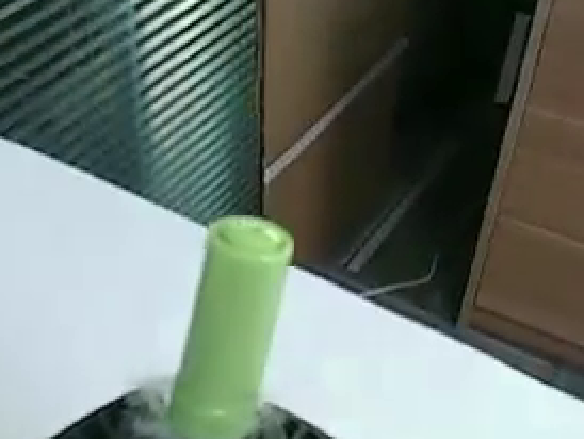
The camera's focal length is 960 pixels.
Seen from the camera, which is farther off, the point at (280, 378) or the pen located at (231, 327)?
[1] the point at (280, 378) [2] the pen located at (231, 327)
[1] the point at (280, 378)
